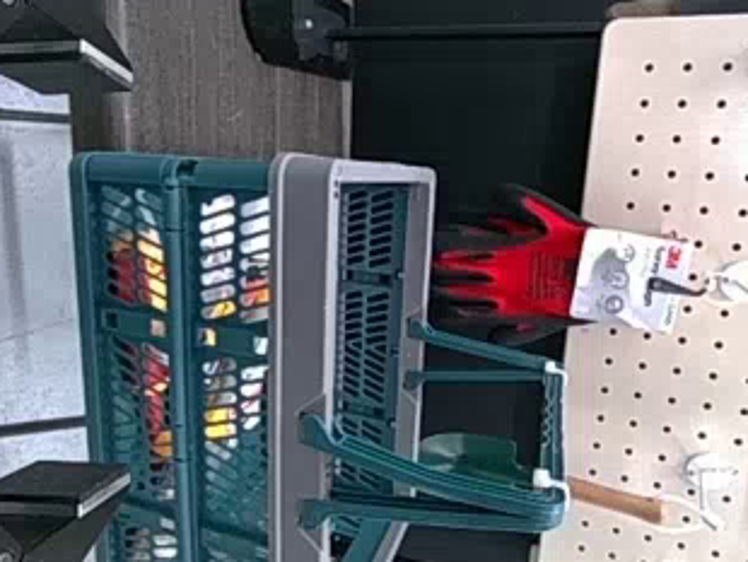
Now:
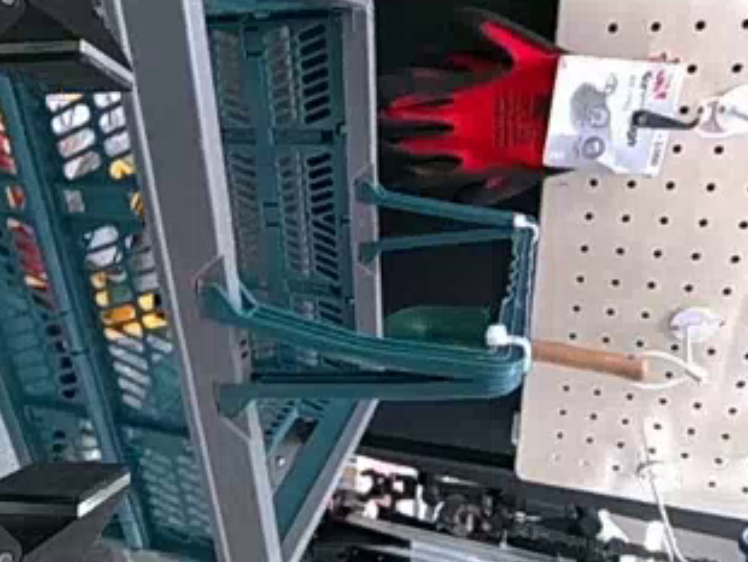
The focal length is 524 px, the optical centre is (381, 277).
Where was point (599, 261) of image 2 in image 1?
[618, 403]
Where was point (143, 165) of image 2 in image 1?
[275, 319]
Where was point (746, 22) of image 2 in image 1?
[742, 212]
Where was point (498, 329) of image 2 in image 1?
[542, 472]
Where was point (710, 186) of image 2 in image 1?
[718, 344]
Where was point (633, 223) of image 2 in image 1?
[649, 370]
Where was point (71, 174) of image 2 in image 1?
[207, 316]
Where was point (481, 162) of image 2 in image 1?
[515, 309]
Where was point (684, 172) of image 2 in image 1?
[694, 330]
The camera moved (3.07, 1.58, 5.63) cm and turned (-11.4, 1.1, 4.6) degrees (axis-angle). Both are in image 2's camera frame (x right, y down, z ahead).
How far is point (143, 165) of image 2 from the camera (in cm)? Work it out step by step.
Same point in image 1: (275, 319)
Lens distortion: small
With the camera's turn undone = (275, 319) rotated by (11.4, -1.1, -4.6) degrees = (264, 223)
Disparity in x = 264 - 143 = 121 px
Pixels from centre = 264 - 381 = -117 px
Depth = (focal length * move right - pixels from centre * move ahead) / disparity = (524 * 3.07 - (-117) * 5.63) / 121 = (1608.68 - (-658.71)) / 121 = 2267.39 / 121 = 18.7 cm
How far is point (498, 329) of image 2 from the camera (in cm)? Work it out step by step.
Same point in image 1: (542, 472)
Lens distortion: small
With the camera's turn undone = (542, 472) rotated by (11.4, -1.1, -4.6) degrees = (534, 347)
Disparity in x = 534 - 498 = 36 px
Pixels from centre = 534 - 381 = 153 px
Depth = (focal length * move right - pixels from centre * move ahead) / disparity = (524 * 3.07 - 153 * 5.63) / 36 = (1608.68 - 861.39) / 36 = 747.29 / 36 = 20.8 cm
